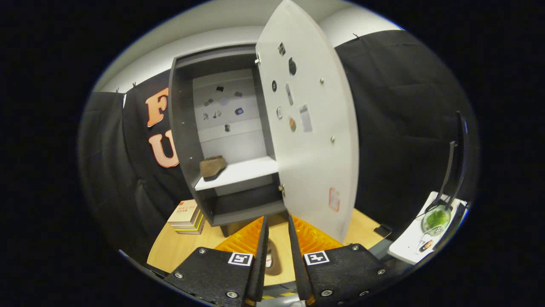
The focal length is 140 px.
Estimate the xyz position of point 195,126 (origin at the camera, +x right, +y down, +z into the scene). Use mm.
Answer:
(-411, -191, 610)

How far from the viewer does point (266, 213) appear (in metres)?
0.518

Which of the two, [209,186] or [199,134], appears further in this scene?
[199,134]

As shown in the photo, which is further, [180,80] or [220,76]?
[220,76]

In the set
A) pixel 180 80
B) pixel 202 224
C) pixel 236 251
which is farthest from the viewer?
pixel 202 224

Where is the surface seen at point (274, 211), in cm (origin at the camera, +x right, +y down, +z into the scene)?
(-0.8, 24.1, 52.9)

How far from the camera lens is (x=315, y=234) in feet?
0.327

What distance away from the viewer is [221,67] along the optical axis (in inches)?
20.38

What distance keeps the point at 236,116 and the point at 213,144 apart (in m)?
0.209

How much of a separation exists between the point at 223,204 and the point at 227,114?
0.527 metres

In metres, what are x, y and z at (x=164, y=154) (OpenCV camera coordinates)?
(-0.741, -0.038, 0.712)

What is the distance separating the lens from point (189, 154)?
0.478m

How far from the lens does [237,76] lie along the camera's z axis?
62.8cm

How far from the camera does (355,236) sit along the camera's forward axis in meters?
0.411

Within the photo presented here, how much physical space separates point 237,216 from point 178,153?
0.360 m

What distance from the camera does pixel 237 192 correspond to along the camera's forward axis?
732 mm

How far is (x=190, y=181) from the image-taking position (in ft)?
1.407

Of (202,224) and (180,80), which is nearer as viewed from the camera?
(180,80)

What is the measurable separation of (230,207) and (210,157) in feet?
0.917

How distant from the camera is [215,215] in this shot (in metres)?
0.525

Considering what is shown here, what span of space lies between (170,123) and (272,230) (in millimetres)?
626

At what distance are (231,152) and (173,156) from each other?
437mm

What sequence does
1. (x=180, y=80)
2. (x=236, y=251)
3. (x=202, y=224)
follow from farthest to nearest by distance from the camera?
(x=202, y=224)
(x=180, y=80)
(x=236, y=251)
